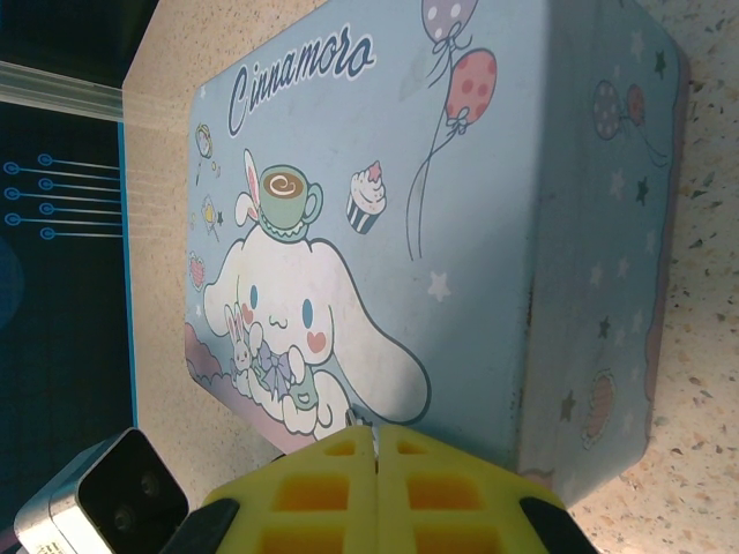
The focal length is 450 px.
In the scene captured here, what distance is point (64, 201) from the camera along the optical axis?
2.172 ft

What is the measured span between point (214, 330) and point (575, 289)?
140 mm

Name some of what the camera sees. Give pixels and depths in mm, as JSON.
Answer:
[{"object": "pastel cartoon box", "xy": [462, 230], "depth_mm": 83}]

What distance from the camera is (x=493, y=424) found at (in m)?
0.079

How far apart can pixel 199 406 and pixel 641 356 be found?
39.3 centimetres

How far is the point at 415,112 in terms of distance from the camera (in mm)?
91

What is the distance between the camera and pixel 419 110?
0.295 feet

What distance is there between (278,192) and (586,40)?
0.087 metres

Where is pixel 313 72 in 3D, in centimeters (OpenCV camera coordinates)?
(-1.5, -5.5, 11.8)

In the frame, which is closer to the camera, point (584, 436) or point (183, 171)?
point (584, 436)

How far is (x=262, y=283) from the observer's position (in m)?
0.145

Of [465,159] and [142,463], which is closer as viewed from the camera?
[465,159]

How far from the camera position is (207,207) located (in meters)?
0.181

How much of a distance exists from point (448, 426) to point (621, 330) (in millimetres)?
50

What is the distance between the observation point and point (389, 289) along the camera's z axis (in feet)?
0.323

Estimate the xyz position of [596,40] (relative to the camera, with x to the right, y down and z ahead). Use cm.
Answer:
(4.2, -4.4, 8.2)

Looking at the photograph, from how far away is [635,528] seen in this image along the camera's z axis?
131 millimetres
